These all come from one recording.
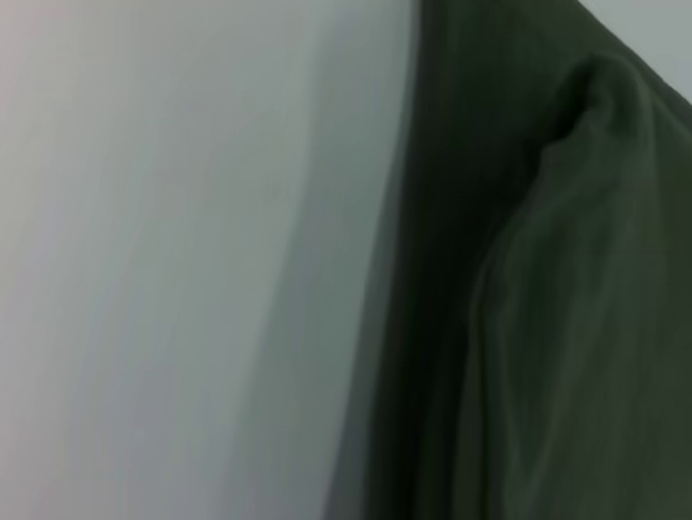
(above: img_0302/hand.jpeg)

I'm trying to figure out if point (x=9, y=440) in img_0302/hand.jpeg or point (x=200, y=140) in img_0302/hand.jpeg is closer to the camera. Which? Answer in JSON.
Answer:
{"estimate": "point (x=9, y=440) in img_0302/hand.jpeg"}
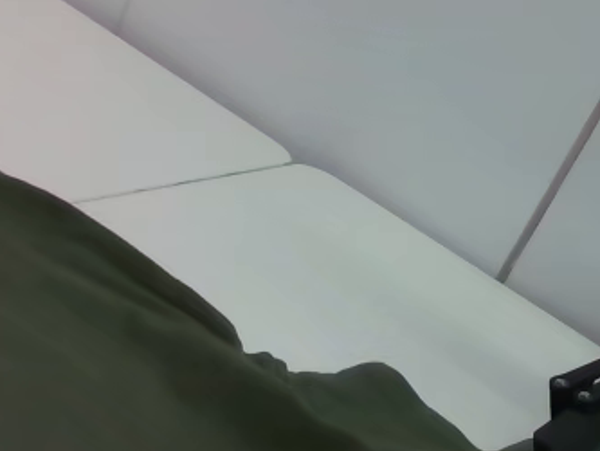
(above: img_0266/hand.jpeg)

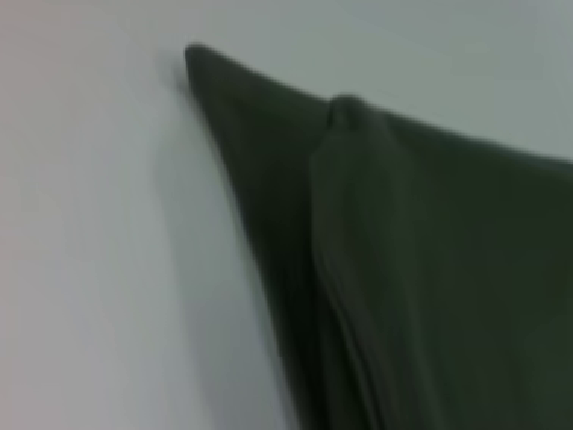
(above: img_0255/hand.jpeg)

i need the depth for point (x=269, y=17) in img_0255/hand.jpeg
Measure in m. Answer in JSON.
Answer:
{"estimate_m": 0.374}
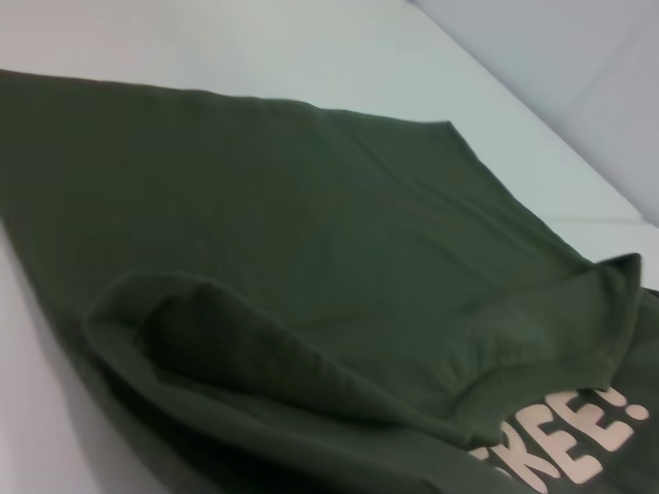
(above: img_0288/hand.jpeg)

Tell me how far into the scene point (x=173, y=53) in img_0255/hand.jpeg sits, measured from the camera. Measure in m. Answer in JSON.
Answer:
{"estimate_m": 0.321}
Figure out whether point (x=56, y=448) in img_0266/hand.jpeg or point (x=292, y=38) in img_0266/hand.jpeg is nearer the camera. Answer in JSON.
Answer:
{"estimate": "point (x=56, y=448) in img_0266/hand.jpeg"}
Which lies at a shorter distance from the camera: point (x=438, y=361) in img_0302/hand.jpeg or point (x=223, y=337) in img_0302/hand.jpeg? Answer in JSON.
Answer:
{"estimate": "point (x=223, y=337) in img_0302/hand.jpeg"}
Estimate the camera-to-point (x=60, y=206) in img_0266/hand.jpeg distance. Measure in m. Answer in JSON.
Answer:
{"estimate_m": 0.572}
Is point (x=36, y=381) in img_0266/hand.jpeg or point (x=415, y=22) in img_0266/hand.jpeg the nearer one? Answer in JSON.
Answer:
{"estimate": "point (x=36, y=381) in img_0266/hand.jpeg"}
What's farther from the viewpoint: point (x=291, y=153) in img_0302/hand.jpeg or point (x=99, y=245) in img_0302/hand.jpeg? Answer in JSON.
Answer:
{"estimate": "point (x=291, y=153) in img_0302/hand.jpeg"}
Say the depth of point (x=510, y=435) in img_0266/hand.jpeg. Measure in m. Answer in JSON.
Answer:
{"estimate_m": 0.580}
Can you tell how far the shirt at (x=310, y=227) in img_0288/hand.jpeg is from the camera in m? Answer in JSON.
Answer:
{"estimate_m": 0.432}
